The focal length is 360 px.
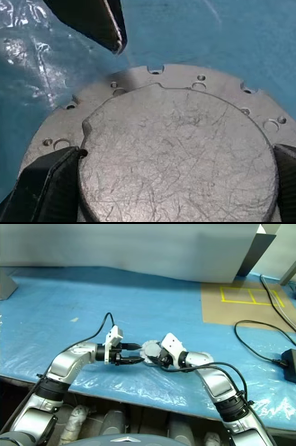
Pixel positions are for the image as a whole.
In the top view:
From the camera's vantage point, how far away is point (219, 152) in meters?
0.098

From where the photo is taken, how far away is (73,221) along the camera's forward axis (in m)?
0.087

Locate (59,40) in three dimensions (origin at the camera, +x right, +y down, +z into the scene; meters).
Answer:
(-0.049, -0.039, 0.196)

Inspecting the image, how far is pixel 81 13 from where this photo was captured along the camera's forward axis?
0.115 metres

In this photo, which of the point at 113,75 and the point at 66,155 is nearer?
the point at 66,155

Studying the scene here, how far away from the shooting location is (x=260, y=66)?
0.187m

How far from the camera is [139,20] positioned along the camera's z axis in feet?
0.684

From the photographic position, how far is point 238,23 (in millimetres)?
208

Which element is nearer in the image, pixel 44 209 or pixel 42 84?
pixel 44 209

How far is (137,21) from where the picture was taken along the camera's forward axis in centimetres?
20.7

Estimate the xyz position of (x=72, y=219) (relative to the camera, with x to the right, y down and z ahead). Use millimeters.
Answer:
(-19, 27, 86)

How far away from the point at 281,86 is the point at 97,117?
0.354 feet

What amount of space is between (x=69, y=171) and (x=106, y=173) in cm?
1.0

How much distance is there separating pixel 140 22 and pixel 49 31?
2.07 inches

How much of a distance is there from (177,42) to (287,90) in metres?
0.063

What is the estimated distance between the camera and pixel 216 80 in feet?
0.413

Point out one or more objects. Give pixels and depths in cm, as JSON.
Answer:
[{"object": "motor housing", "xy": [177, 178], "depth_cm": 9.3}]

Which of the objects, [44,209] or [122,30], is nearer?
[44,209]
